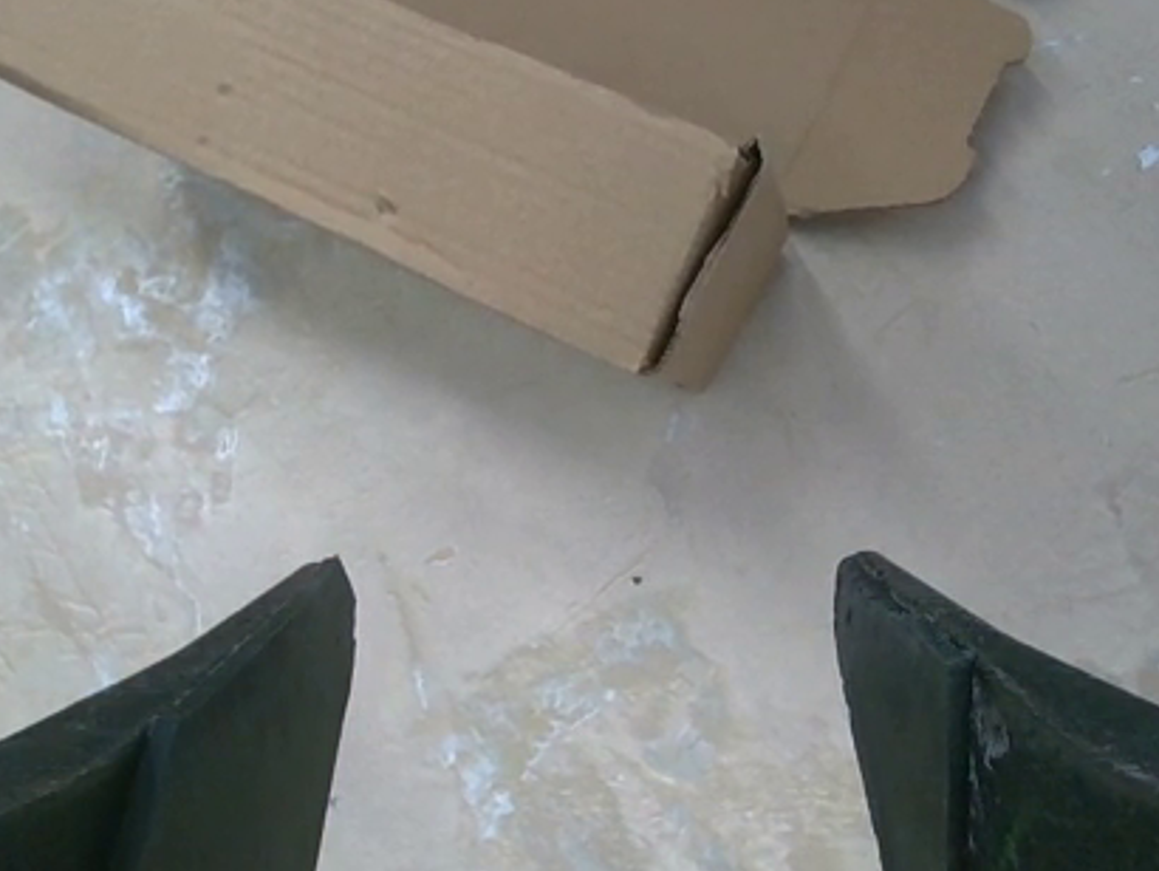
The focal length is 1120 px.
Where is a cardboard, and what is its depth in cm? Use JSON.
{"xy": [606, 221], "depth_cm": 21.9}
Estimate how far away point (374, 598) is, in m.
0.311
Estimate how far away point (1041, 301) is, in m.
0.301
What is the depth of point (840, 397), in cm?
30.4
